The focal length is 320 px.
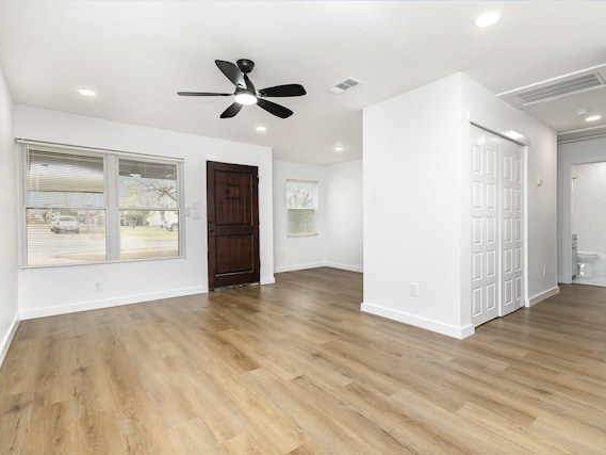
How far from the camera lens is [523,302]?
158 inches

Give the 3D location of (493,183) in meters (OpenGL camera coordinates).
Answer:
(2.16, 0.49, -3.47)

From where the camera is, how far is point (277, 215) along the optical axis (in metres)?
7.34

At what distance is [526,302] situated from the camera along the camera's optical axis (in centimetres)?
403

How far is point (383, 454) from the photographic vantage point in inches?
60.4

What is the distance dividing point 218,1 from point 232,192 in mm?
3663

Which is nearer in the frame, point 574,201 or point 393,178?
point 393,178

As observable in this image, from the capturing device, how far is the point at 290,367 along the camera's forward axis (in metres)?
2.52

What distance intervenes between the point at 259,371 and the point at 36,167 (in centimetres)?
387

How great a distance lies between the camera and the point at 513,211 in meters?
3.83

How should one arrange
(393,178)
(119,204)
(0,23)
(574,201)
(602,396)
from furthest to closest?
(574,201) > (119,204) > (393,178) > (0,23) > (602,396)

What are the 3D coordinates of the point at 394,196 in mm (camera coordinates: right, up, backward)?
(1070, 359, -3620)

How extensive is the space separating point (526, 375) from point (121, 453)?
104 inches

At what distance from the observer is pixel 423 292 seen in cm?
333

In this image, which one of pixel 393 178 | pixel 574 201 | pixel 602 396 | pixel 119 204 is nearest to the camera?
pixel 602 396

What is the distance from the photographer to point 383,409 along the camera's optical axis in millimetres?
1903

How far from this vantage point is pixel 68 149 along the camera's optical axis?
4264 millimetres

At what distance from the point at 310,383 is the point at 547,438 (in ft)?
4.57

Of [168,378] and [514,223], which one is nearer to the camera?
[168,378]

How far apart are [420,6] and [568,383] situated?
2.76m

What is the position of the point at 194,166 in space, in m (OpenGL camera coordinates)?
(-1.74, 0.98, -5.18)

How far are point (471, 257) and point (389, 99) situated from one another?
198 cm

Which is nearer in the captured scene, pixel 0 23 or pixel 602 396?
pixel 602 396
